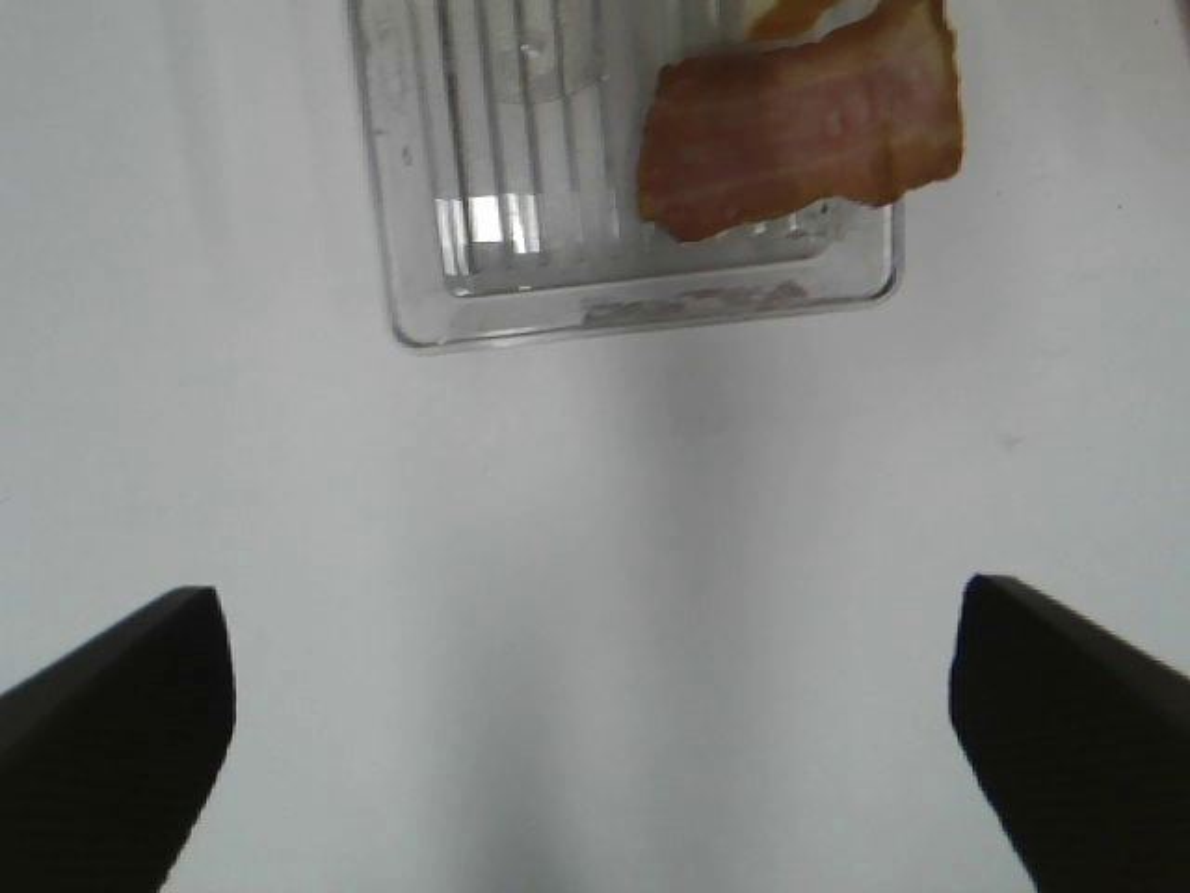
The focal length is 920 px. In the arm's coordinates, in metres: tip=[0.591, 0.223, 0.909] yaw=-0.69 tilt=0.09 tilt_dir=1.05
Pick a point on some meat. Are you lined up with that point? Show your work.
Meat: pixel (852, 116)
Where the gripper would land: (590, 350)
Offset right in the image ≈ 0.070 m
Offset up in the image ≈ 0.072 m
Image right, in the arm's axes = (cos(yaw), sin(yaw)) = (cos(-0.69), sin(-0.69)) = (0.771, -0.637)
Image up, in the arm's axes = (-sin(yaw), cos(yaw)) = (0.637, 0.771)
Move = offset right × image right + offset up × image up = 0.070 × (0.771, -0.637) + 0.072 × (0.637, 0.771) = (0.100, 0.011) m
Target = tip + move = (0.591, 0.223) + (0.100, 0.011) = (0.691, 0.234) m
Distance to move = √(0.100² + 0.011²) = 0.101 m
Lined up (within 0.02 m)? 0.101 ≥ 0.02, so no
